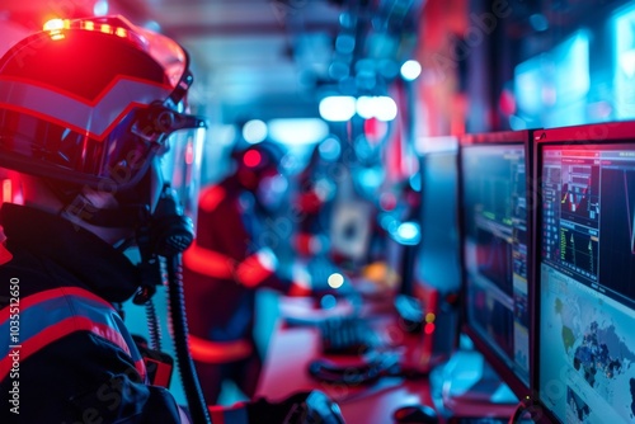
quick check: the keyboard at pixel (346, 335) or the firefighter in red suit at pixel (234, 268) closer to cam? -> the keyboard
